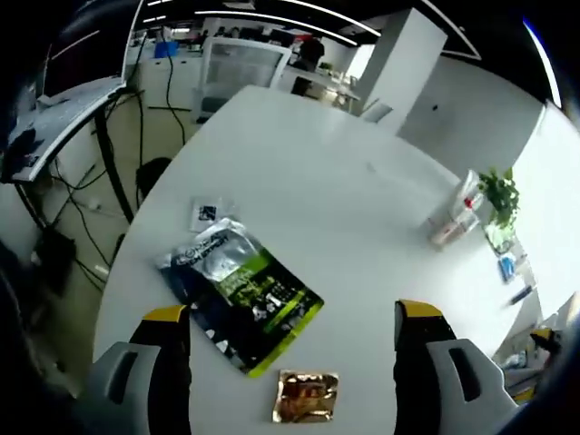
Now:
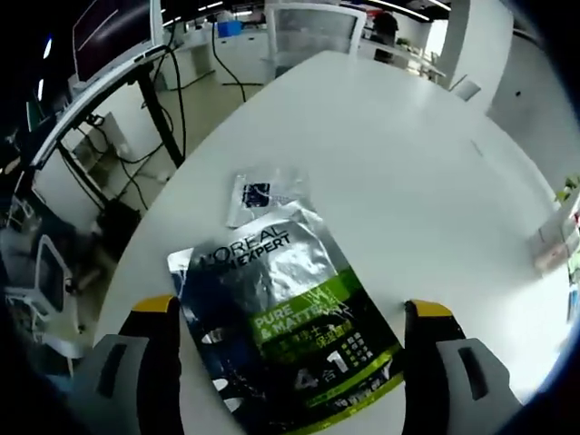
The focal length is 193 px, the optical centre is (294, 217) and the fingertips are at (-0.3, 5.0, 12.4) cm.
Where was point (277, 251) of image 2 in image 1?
[222, 245]
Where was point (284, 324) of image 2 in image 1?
[237, 283]
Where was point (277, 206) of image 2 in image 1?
[218, 221]
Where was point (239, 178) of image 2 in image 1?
[195, 201]
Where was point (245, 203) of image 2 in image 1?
[200, 219]
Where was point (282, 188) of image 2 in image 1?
[223, 210]
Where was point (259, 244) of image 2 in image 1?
[211, 244]
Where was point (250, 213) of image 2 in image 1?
[203, 225]
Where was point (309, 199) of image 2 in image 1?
[235, 215]
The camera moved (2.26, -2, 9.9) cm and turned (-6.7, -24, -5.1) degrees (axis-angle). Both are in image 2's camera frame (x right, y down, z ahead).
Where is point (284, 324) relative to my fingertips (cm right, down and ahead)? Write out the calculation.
Same point in image 1: (237, 283)
Lens distortion: too large to triangulate
Depth ≈ 10.5 cm
Right of the camera ≈ -0.6 cm
Down from the camera ≈ 6.5 cm
Offset = (right, down, depth) - fingertips = (-0.6, 6.5, 10.5) - (-0.3, 5.0, 12.4) = (-0.3, 1.5, -1.9) cm
Between the fingers? maybe
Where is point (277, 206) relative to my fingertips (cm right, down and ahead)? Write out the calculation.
Same point in image 1: (218, 221)
Lens distortion: too large to triangulate
Depth ≈ 15.2 cm
Right of the camera = (x - centre x) · depth / focal length = (277 - 294) · 15.2 / 193 = -1.3 cm
Down from the camera = (y - centre y) · depth / focal length = (206 - 217) · 15.2 / 193 = -0.9 cm
Offset = (right, down, depth) - fingertips = (-1.3, -0.9, 15.2) - (-0.3, 5.0, 12.4) = (-1.0, -5.9, 2.8) cm
Between the fingers? no
